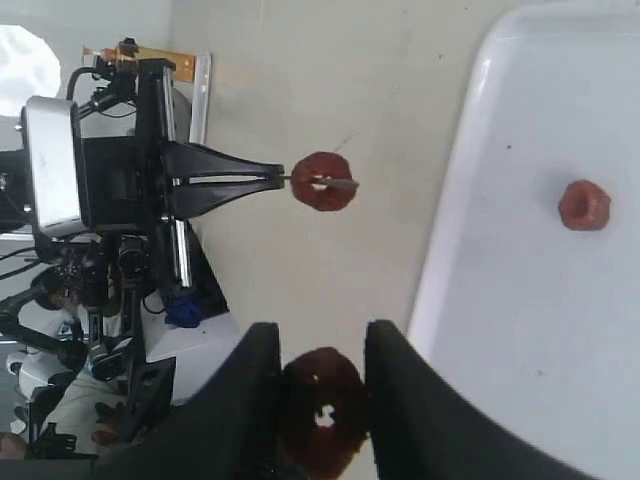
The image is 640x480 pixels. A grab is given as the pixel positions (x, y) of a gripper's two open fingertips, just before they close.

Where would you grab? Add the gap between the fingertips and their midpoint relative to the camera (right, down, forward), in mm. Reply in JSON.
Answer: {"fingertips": [[588, 253], [602, 159]], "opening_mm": 45, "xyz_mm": [131, -6, 236]}

